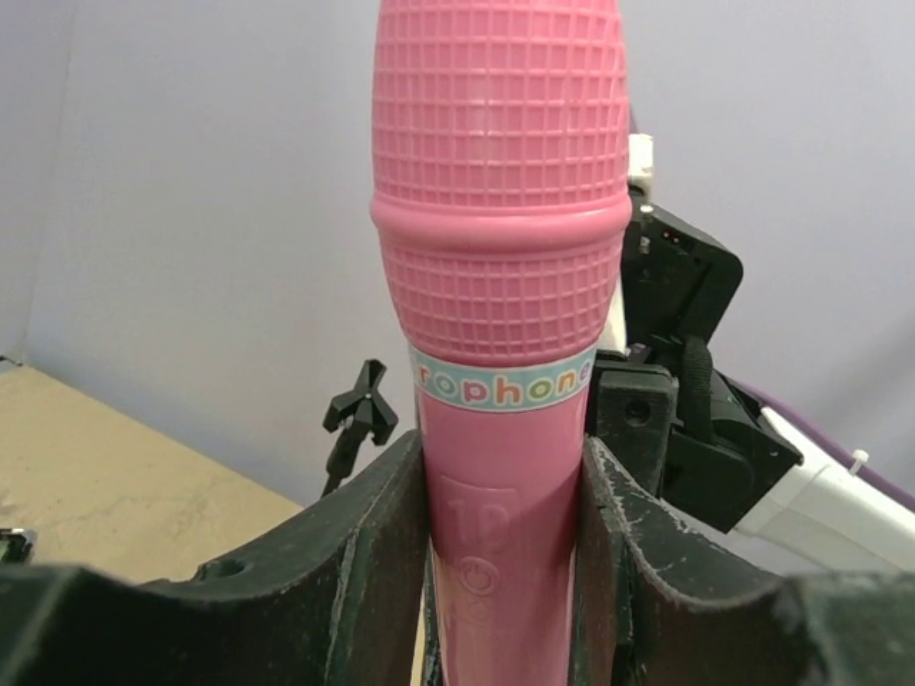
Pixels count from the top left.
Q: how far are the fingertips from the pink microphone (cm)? ~8.8 cm
